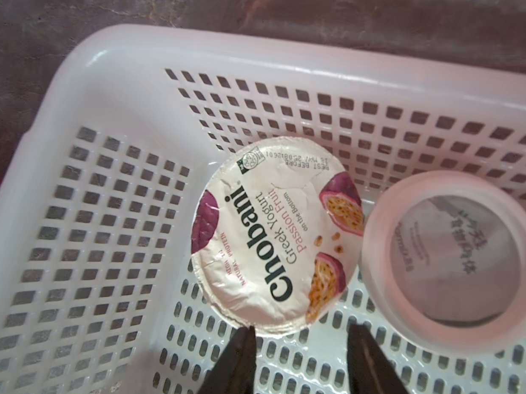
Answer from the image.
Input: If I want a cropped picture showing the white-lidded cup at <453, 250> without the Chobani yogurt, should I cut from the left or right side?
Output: Left
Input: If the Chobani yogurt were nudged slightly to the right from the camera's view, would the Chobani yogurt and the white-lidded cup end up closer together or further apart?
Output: Closer together
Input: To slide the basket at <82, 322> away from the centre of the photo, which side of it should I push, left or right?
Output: Right
